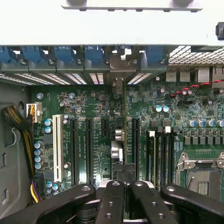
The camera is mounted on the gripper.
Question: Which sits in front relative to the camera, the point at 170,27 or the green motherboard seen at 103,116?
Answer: The point at 170,27

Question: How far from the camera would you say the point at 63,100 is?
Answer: 0.242 m

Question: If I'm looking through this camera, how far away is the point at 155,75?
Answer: 0.162 m

